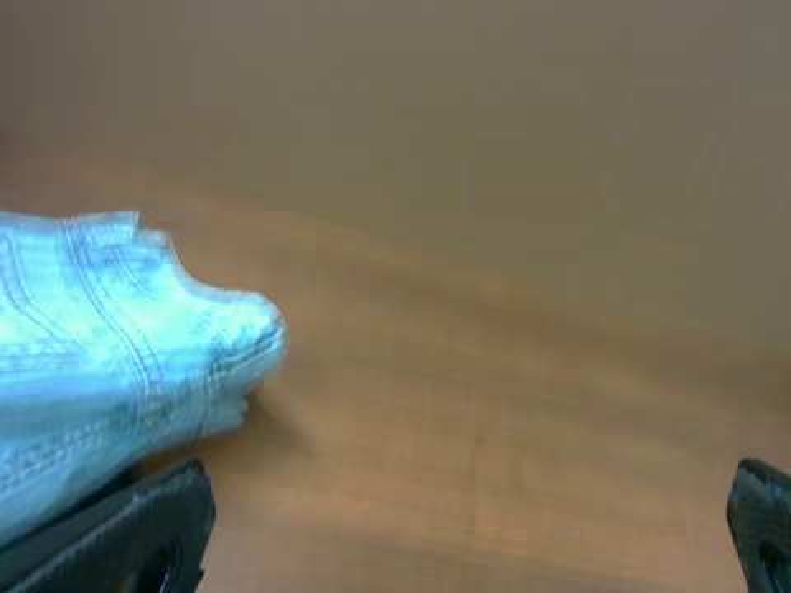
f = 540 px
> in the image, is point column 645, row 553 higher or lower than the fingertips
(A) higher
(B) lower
B
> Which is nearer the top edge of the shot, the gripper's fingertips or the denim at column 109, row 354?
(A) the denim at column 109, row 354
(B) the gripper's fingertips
A
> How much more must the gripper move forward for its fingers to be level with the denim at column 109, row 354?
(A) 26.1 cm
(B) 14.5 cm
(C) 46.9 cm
B
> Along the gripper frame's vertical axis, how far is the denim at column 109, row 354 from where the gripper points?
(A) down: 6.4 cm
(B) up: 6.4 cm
A
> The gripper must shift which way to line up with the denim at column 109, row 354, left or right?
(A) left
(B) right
A
